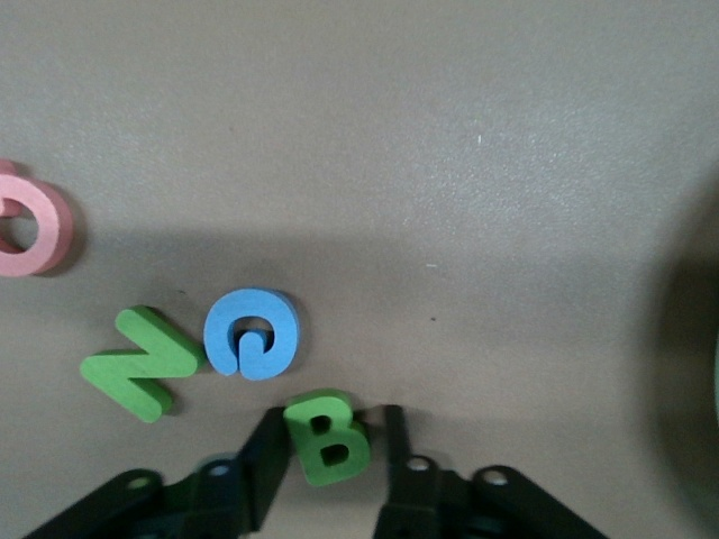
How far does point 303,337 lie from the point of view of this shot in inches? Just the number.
6.0
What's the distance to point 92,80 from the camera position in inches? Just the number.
5.6
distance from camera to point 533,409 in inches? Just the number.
6.1
